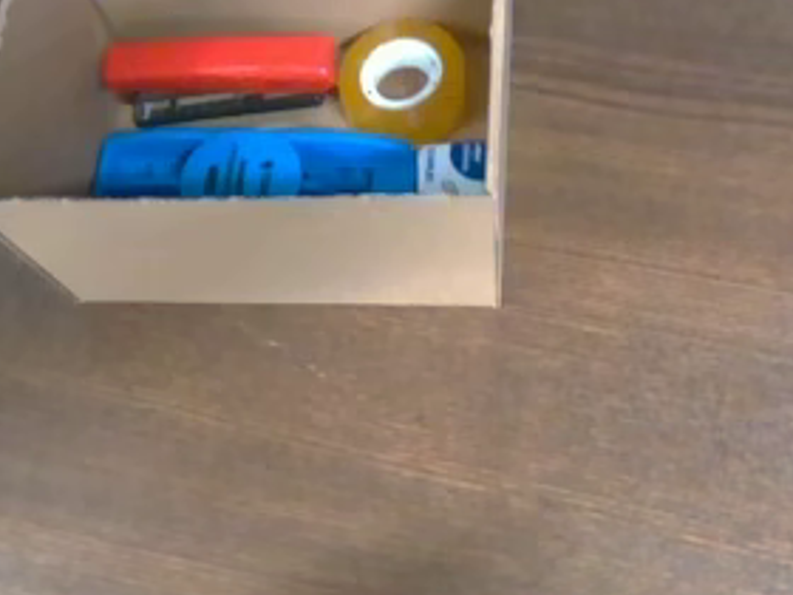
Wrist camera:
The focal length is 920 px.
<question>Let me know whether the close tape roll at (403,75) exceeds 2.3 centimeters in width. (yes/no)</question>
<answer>yes</answer>
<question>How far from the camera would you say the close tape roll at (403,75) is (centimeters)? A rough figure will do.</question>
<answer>42 centimeters</answer>
